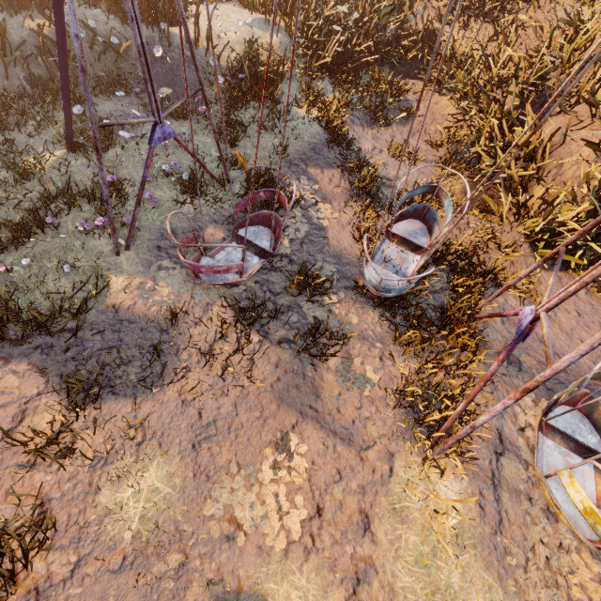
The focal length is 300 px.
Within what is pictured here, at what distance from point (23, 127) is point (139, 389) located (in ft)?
25.4

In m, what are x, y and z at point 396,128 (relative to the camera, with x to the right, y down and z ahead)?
(3.26, -5.83, 10.16)

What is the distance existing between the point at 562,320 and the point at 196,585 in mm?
7421

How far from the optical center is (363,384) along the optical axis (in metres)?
4.80

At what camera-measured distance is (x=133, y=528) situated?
3.33 meters

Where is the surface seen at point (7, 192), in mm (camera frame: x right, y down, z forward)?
(-5672, -2097, 5809)

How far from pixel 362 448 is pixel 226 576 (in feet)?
6.99

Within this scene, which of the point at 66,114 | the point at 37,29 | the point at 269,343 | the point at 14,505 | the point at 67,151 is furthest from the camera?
the point at 37,29

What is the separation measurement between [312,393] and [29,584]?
140 inches

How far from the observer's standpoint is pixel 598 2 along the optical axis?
8.80m

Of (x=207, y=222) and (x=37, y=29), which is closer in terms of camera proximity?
(x=207, y=222)

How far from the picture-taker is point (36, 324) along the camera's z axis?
430 cm

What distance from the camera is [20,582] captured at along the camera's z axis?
2.96 meters

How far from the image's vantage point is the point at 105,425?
12.7 feet

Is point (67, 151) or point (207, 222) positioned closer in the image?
point (207, 222)

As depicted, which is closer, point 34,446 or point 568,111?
point 34,446

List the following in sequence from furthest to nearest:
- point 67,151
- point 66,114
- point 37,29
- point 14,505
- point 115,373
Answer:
point 37,29 > point 67,151 > point 66,114 > point 115,373 > point 14,505

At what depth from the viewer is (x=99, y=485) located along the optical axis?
3.48 meters

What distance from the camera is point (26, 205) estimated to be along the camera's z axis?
19.2 ft

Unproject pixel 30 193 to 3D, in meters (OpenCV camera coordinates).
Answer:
(-5.44, -2.15, 6.06)

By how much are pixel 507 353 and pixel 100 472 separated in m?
5.04

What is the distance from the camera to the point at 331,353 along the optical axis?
5.09 metres

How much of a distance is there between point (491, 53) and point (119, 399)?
1377 centimetres
